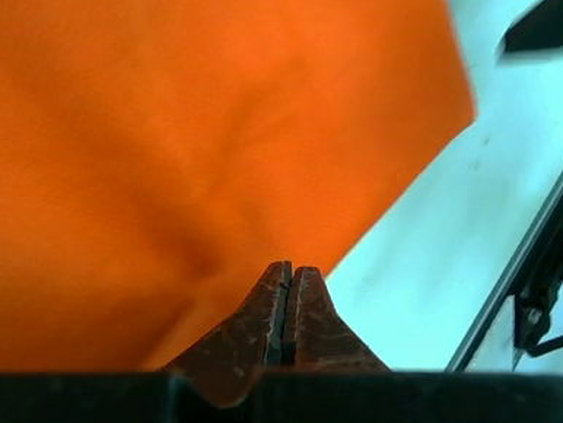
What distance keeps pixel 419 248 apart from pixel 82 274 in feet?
0.625

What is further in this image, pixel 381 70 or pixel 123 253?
pixel 381 70

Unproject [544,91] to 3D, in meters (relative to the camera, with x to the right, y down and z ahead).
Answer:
(0.177, -0.081, 0.374)

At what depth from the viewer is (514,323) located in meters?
0.412

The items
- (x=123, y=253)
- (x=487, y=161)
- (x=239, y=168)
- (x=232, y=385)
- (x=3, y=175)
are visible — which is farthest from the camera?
(x=487, y=161)

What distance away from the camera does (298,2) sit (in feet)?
0.533

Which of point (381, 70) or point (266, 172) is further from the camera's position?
point (381, 70)

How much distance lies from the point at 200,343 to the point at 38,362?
0.048m

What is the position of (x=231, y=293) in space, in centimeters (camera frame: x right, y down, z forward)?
(-1.4, 2.2, 15.7)

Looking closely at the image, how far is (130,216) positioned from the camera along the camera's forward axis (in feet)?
0.430

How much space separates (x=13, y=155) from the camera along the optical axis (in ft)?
0.365

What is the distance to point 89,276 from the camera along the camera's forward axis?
4.97 inches

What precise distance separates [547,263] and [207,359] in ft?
1.331

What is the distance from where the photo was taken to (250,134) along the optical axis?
0.155 m

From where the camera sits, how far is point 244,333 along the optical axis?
97 mm

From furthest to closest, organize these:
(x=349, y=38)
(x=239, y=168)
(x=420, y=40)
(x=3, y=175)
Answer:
1. (x=420, y=40)
2. (x=349, y=38)
3. (x=239, y=168)
4. (x=3, y=175)

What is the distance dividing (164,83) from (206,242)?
0.041 metres

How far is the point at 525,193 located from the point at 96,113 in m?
0.335

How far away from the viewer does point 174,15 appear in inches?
5.18

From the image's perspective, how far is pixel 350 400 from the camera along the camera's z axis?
3.4 centimetres

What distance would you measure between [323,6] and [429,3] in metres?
0.062

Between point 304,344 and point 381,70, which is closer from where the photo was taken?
point 304,344

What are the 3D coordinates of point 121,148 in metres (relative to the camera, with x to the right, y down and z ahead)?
(-0.034, -0.014, 0.125)
